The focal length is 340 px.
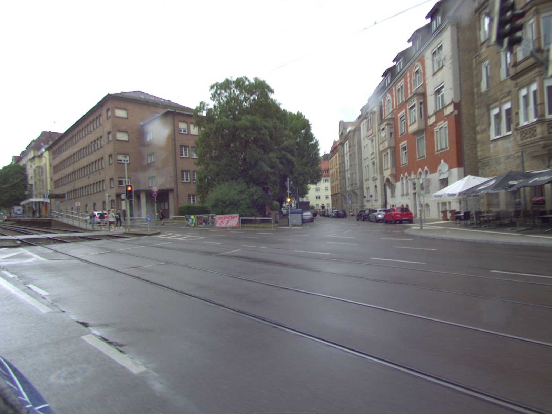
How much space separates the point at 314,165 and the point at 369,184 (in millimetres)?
13375

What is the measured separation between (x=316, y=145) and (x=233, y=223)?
1580 inches

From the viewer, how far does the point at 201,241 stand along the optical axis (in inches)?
634

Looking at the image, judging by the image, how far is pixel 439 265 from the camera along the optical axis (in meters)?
7.66

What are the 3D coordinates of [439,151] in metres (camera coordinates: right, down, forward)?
(14.81, -4.90, 30.77)

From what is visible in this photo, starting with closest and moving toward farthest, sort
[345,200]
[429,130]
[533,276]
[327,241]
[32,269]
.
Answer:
1. [533,276]
2. [32,269]
3. [327,241]
4. [429,130]
5. [345,200]

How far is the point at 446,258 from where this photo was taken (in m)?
8.60

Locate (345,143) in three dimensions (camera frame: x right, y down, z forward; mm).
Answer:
(14851, -13260, 73116)

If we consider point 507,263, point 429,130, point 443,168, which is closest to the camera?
point 507,263

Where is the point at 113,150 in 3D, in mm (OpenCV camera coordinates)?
(-23554, -7999, 50686)

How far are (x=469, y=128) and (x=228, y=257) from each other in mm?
25694

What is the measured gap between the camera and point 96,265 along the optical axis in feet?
32.6

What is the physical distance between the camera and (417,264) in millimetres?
7922

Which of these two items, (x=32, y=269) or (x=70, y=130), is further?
(x=70, y=130)

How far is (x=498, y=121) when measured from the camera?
79.2 ft

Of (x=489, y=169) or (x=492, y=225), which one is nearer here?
(x=492, y=225)

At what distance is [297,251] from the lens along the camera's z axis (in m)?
11.2

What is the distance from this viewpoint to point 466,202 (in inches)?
1085

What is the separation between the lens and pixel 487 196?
2391 centimetres

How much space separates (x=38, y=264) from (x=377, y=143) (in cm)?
4617

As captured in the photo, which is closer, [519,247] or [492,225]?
[519,247]

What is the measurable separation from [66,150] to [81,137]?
36.7 ft

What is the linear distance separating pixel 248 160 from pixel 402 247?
78.6 ft
